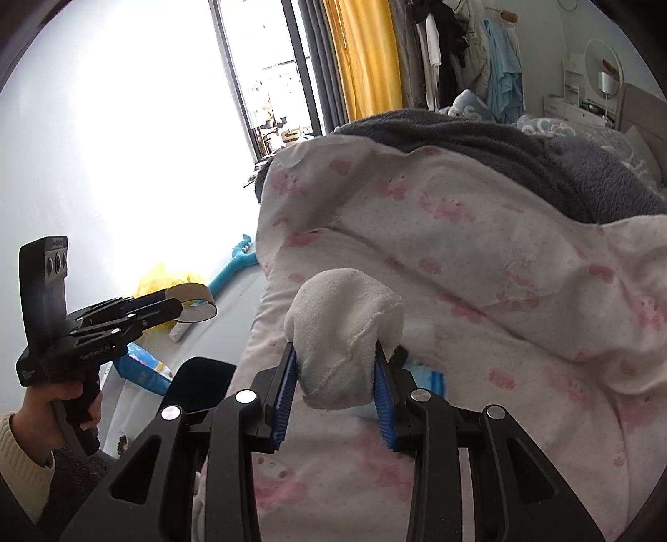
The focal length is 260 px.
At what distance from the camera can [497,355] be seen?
0.694ft

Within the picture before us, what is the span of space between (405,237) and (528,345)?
0.191 metres

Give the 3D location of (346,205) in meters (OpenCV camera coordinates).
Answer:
(0.020, -0.111, 0.365)

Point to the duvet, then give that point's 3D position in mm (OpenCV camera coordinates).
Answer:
[500,292], at (173, 11, 222)

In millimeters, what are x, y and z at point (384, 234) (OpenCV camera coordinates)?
(66, -58, 315)

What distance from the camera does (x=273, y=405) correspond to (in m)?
0.077

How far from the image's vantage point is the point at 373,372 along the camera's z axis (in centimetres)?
10.4

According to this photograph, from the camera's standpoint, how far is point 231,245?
130.3cm

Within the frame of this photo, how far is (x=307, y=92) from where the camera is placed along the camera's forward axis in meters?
1.722

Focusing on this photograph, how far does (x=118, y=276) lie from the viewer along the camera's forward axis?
32.10 inches

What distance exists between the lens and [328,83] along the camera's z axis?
4.587 feet

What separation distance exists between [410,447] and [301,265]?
0.314 m

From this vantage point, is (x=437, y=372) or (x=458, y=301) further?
(x=458, y=301)

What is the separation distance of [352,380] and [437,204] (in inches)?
9.69

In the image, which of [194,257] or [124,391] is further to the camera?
[194,257]

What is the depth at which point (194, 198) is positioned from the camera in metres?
1.349

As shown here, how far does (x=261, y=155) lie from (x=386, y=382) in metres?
2.579

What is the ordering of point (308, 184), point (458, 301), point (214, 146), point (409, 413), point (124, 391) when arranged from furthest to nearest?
point (214, 146), point (124, 391), point (308, 184), point (458, 301), point (409, 413)

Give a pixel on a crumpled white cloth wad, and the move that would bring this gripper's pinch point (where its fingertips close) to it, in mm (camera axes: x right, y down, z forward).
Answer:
(344, 329), offset (4, -15, -16)
